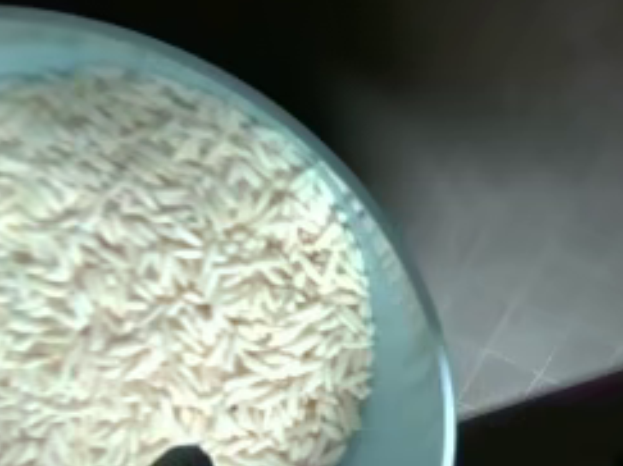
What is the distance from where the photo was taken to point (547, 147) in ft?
0.499

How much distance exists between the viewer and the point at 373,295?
0.150 metres

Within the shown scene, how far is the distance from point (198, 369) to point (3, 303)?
0.118ft

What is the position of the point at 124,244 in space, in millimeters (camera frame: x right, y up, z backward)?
(-32, -2, -149)

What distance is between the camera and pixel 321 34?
14.8 cm

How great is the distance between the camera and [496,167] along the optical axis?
15.4 cm

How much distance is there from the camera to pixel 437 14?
146mm

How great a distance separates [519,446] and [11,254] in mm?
104

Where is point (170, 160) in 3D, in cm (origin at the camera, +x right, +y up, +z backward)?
(-2.3, 1.3, -14.4)

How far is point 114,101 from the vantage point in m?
0.142

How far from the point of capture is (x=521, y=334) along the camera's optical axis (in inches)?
6.48

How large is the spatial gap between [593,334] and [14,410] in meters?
0.111

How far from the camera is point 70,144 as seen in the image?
0.476 feet

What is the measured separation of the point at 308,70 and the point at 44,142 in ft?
0.153

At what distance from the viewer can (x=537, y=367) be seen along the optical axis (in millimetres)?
167

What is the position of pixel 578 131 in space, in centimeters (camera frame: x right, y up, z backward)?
(5.0, 1.9, -15.1)
